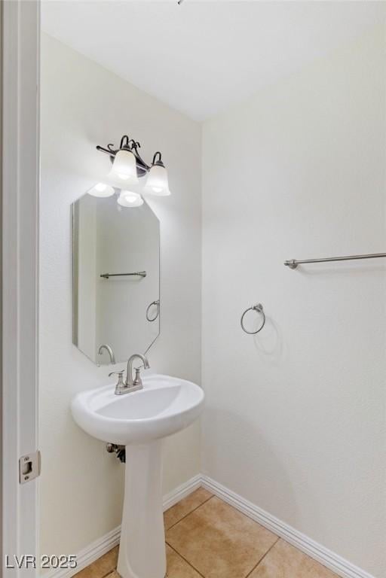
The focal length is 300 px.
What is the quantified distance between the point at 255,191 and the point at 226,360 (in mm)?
1058

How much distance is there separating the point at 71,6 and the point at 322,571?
2.73 metres

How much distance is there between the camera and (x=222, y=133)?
75.5 inches

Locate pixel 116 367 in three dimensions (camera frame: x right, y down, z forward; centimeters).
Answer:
(-41, 42, 157)

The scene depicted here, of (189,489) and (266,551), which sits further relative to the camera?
(189,489)

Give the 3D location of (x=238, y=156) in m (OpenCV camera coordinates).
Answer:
(0.28, -0.83, 1.83)

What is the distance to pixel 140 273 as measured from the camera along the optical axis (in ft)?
5.57

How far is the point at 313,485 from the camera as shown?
1480 millimetres

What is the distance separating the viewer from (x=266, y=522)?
5.38 ft

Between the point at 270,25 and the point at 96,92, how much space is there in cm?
86

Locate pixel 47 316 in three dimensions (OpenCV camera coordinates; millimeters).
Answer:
(-646, 123, 1314)

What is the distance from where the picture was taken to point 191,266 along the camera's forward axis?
1.98m

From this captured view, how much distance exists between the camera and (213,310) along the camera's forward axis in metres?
1.98

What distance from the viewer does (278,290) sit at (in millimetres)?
1632

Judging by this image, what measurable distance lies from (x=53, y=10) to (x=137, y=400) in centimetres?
176

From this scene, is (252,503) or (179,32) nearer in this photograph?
(179,32)

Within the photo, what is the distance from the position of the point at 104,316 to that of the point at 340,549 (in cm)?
158

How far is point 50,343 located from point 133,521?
0.88 metres

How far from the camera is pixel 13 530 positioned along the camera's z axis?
1.94 feet

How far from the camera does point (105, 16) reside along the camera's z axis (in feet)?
4.10

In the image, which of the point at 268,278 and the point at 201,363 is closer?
the point at 268,278
